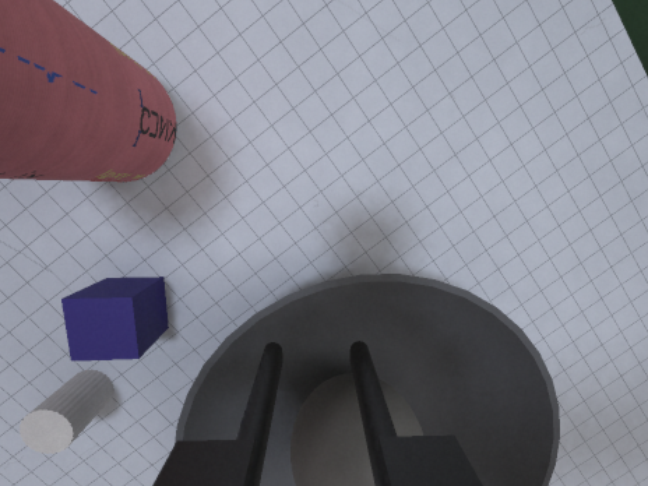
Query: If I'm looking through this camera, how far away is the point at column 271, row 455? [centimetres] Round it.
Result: around 16 centimetres
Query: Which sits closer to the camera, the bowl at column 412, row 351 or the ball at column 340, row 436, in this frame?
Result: the ball
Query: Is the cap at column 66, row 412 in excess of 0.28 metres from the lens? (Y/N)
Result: N
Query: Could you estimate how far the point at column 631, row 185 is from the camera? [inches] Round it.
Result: around 6 inches
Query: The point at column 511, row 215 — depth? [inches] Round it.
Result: around 6 inches
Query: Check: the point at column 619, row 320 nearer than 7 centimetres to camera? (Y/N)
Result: N
